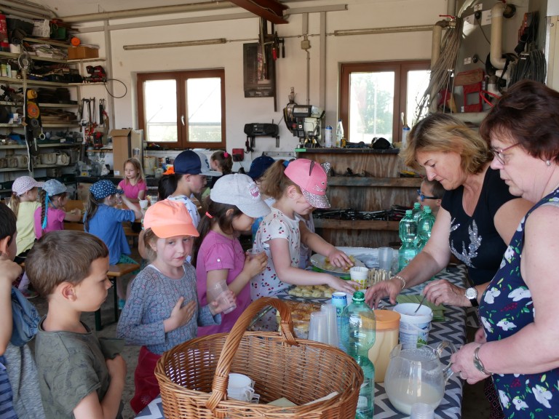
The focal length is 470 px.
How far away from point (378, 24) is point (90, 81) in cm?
496

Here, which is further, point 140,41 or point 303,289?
point 140,41

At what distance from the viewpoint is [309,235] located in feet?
9.31

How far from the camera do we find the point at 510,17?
4.27m

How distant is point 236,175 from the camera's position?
2.36 m

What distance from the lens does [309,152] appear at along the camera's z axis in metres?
4.87

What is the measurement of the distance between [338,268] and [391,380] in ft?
4.11

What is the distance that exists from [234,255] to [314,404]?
131 cm

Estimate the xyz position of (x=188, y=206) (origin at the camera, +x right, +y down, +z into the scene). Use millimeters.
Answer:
(-634, -18, 3289)

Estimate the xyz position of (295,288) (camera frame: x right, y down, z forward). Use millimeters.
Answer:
(80, 388, 2330)

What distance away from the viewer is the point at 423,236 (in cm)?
312

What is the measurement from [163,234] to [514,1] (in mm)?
4020

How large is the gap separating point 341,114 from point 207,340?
6.30m

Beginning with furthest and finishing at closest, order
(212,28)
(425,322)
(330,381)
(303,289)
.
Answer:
(212,28), (303,289), (425,322), (330,381)

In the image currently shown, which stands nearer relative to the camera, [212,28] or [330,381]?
[330,381]

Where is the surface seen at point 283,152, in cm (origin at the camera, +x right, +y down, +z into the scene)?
(6, -90, 747)

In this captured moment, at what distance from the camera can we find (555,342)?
3.30 feet

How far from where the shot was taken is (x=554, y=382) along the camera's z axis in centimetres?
109

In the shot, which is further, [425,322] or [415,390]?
[425,322]

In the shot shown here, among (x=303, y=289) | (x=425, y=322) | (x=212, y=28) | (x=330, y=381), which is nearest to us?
(x=330, y=381)

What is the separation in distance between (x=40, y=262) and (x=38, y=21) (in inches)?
318

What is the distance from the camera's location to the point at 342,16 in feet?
22.6

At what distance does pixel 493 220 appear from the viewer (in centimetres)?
177
